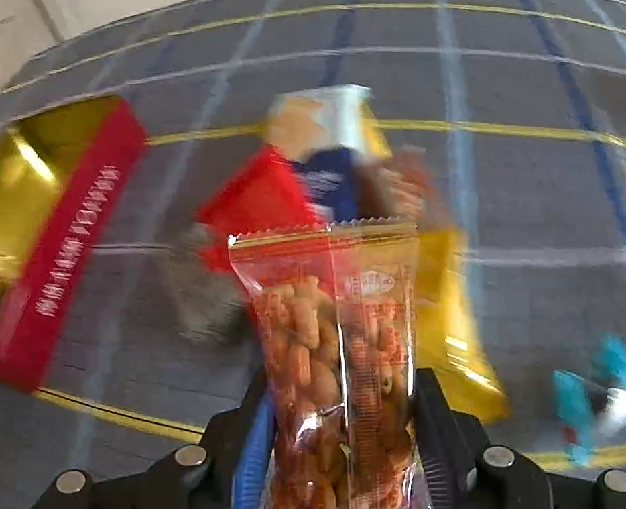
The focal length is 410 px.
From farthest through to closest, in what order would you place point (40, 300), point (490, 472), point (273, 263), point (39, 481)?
point (40, 300)
point (39, 481)
point (273, 263)
point (490, 472)

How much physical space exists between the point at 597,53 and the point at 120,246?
460mm

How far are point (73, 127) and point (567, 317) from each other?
42.2 centimetres

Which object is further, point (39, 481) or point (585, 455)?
point (39, 481)

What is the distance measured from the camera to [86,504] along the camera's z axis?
58 millimetres

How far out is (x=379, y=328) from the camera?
0.343 feet

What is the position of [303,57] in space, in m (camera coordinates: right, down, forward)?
(-0.011, -0.184, 0.353)

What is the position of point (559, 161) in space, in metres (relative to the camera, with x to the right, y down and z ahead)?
(0.164, -0.064, 0.235)

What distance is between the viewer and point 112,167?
288 mm

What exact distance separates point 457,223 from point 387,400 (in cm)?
15.1

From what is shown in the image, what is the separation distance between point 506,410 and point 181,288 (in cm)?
17.0

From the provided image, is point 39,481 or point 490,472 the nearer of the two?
point 490,472

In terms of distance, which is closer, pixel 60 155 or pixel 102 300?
pixel 102 300

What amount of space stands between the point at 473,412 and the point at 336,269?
108 millimetres

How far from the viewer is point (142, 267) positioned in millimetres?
253

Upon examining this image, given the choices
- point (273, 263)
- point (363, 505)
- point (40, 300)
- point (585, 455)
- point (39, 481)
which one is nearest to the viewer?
point (363, 505)

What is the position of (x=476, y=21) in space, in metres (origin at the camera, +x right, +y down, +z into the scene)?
(0.164, -0.244, 0.353)

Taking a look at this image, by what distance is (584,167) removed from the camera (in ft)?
0.754

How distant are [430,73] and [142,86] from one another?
0.968 feet

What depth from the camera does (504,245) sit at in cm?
21.1

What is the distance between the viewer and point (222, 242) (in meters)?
0.216

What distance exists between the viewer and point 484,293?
19.9 centimetres

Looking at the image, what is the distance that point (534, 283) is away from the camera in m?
0.195
